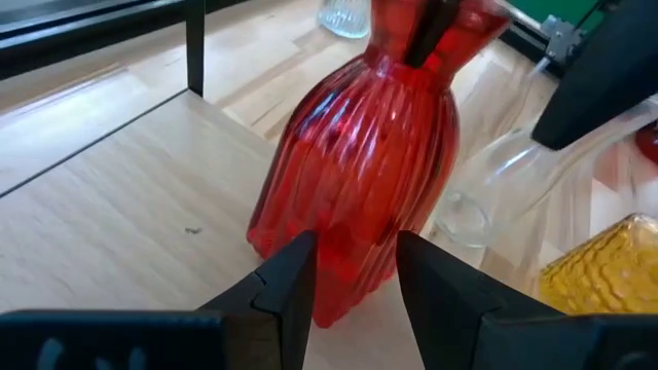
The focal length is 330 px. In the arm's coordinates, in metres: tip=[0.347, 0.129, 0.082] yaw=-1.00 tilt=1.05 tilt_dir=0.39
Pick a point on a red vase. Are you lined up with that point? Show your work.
Red vase: at (364, 158)
Where the gripper would land, going straight down: (361, 245)
Gap right in the image: about -0.008 m
Gap up in the image: about 0.013 m
Image right, in the arm's axes = (cos(yaw), sin(yaw)) = (cos(-1.00), sin(-1.00)) = (0.540, -0.841)
Image up, in the arm's axes = (-sin(yaw), cos(yaw)) = (0.841, 0.540)
Move = gap right * image right + gap up * image up = -0.008 * (0.540, -0.841) + 0.013 * (0.841, 0.540) = (0.007, 0.014) m
Target = tip + move = (0.347, 0.129) + (0.007, 0.014) = (0.354, 0.143) m
Distance to move = sqrt(0.007^2 + 0.014^2) = 0.016 m
Lined up (within 0.02 m)? 0.016 < 0.02, so yes
